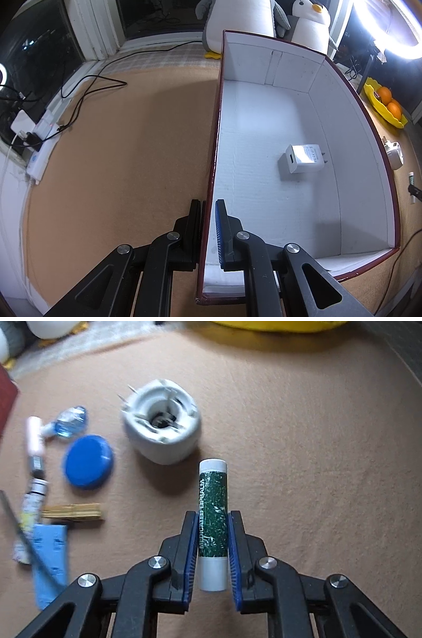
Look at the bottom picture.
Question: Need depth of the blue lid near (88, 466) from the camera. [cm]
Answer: 18 centimeters.

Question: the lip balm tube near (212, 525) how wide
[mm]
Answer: About 14 millimeters.

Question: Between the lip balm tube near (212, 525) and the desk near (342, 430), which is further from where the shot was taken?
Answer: The desk is farther.

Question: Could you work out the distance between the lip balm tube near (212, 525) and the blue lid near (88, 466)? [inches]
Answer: The distance is about 5 inches.

